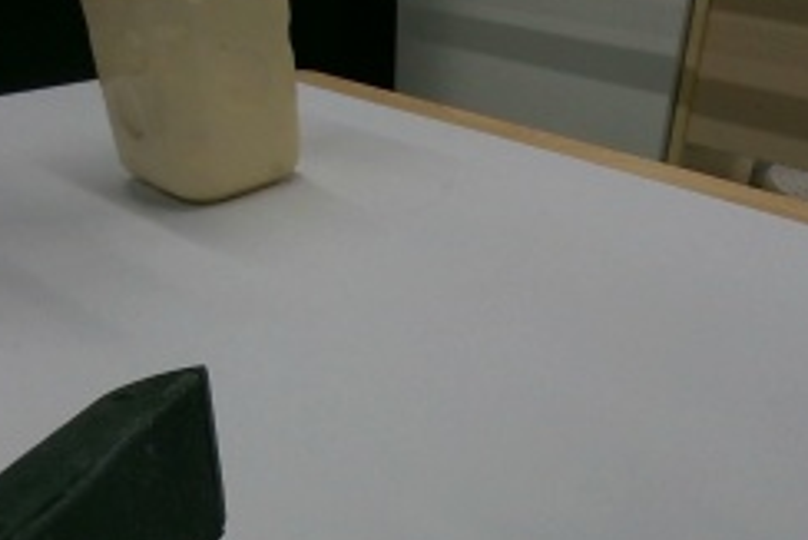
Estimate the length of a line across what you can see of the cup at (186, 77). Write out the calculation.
Actual size ≈ 9.8 cm
Endpoints: (101, 86), (293, 67)
Apparent size = √((293 − 101)² + (86 − 67)²) = 193 px
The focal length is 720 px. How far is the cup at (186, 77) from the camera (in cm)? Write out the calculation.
Distance = focal length × actual size / apparent size = 720 × 9.8 / 193 = 36.6 cm
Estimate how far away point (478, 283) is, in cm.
33.1
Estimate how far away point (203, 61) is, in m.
0.35
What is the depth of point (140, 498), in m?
0.07
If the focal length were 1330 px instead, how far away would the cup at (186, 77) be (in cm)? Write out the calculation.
Distance = focal length × actual size / apparent size = 1330 × 9.8 / 193 = 67.5 cm
